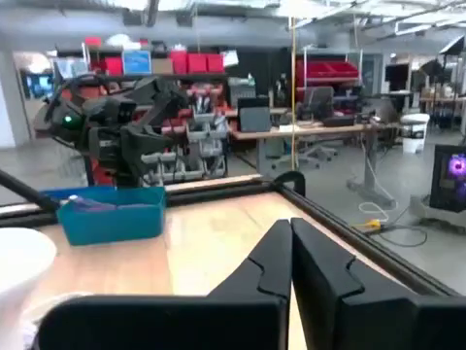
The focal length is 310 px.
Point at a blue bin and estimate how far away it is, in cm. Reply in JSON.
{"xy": [121, 224], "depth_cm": 57.9}
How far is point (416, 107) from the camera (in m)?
5.145
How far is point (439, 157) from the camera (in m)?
2.392
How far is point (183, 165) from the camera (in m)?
2.361
